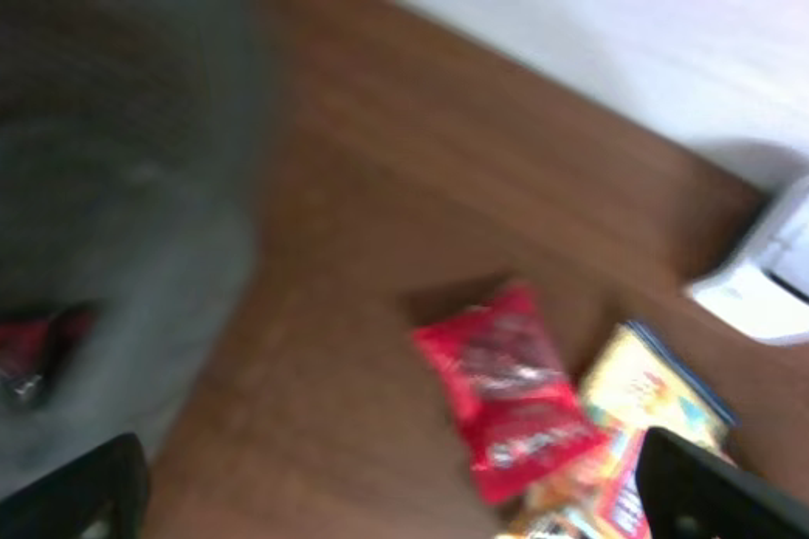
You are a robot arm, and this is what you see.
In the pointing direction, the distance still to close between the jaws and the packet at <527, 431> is 23.8 cm.
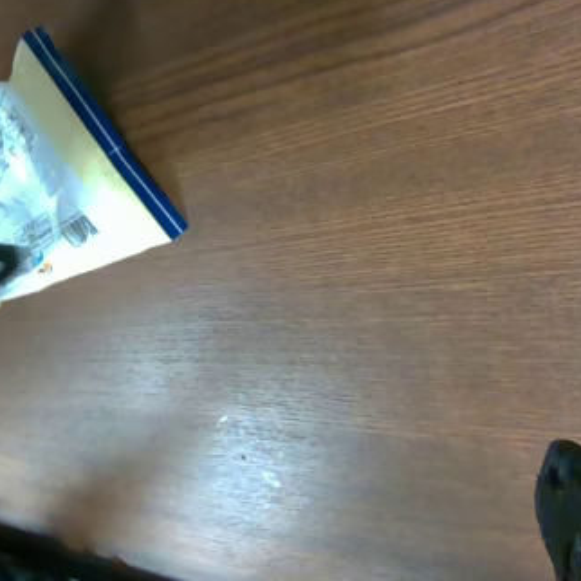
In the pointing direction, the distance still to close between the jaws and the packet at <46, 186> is 27.2 cm.
